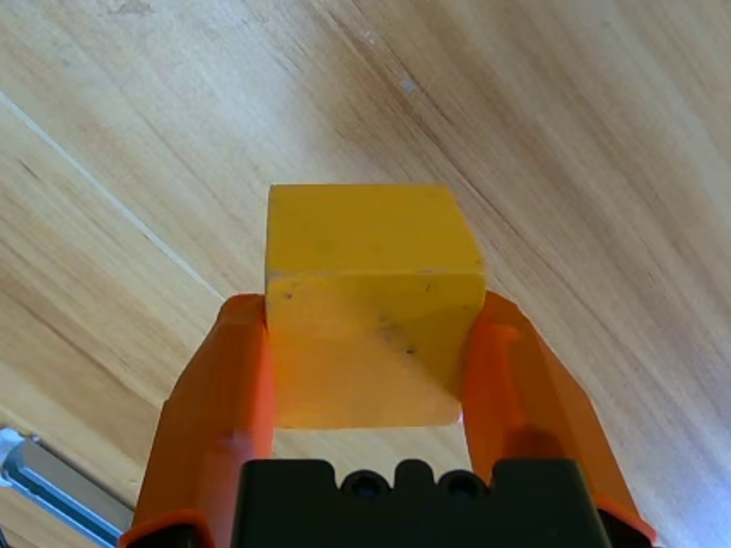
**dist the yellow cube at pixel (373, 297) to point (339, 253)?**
Close to 0.4 inches.

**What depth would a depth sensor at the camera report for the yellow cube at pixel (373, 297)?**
It's about 5.0 inches away.

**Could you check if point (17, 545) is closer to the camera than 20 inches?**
Yes.

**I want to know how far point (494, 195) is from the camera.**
Depth: 9.0 inches.

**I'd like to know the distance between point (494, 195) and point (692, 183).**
2.6 inches or so.

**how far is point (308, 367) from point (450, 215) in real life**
Around 1.7 inches, point to point.

